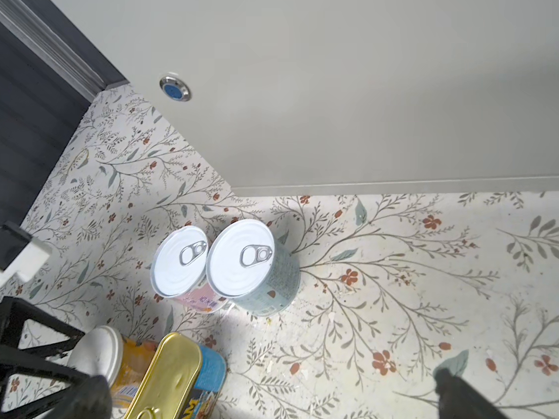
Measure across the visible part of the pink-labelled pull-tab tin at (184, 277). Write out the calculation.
Real span ≈ 8.2 cm
Opposite edges: (171, 233), (194, 309)
Span in the image = √((194 - 171)² + (309 - 233)²) = 79 px
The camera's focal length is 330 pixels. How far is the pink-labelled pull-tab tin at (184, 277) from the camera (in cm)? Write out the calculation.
Depth = focal length · real span / span in the image = 330 · 8.2 / 79 = 34.3 cm
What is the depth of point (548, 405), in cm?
22.0
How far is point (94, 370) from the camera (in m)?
0.312
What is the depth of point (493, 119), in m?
0.235
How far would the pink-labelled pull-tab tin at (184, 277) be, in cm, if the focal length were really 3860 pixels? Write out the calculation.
Depth = focal length · real span / span in the image = 3860 · 8.2 / 79 = 400.7 cm
